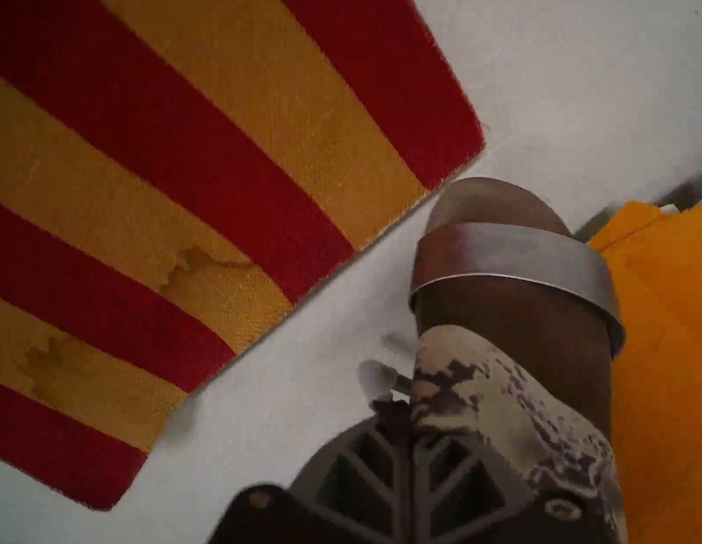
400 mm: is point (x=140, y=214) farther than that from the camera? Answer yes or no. no
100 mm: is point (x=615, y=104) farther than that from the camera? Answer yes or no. yes
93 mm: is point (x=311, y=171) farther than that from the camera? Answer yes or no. yes
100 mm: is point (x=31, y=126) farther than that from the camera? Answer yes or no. yes
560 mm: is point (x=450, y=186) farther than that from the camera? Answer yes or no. no
